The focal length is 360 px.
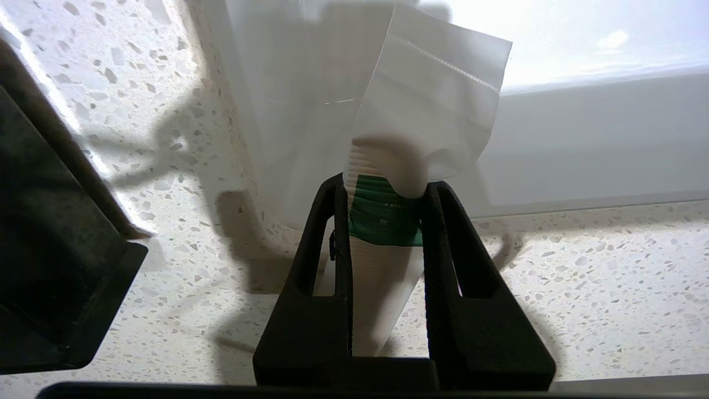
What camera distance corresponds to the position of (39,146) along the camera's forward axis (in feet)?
0.337

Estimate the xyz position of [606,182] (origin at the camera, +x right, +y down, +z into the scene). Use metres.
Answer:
(0.116, -0.011, 0.164)

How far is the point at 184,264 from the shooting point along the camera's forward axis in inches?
5.97

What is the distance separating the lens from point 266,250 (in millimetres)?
149

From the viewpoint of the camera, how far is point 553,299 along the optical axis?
17.6 centimetres

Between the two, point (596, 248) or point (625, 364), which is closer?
point (596, 248)

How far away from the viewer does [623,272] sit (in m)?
0.164

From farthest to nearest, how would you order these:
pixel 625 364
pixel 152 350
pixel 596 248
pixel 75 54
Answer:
pixel 625 364 → pixel 152 350 → pixel 596 248 → pixel 75 54

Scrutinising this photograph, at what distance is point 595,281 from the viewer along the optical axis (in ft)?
0.549

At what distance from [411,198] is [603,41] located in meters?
0.166

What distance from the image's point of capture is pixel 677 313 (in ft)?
0.608

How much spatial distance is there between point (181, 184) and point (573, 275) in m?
0.170

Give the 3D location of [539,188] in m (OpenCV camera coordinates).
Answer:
(0.086, -0.008, 0.166)

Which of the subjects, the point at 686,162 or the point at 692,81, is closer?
the point at 686,162

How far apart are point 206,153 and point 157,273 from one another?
0.223 ft

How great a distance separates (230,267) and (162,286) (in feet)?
0.111

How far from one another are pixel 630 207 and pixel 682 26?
11.7cm

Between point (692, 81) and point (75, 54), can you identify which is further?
point (692, 81)

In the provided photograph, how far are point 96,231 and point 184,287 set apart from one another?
0.167 feet

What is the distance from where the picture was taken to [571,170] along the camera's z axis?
17.1 cm

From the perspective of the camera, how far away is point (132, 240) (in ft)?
0.468

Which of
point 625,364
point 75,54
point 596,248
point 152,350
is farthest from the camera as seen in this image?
point 625,364

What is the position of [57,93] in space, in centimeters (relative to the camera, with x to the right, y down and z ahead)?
(-8.8, -3.3, 10.6)
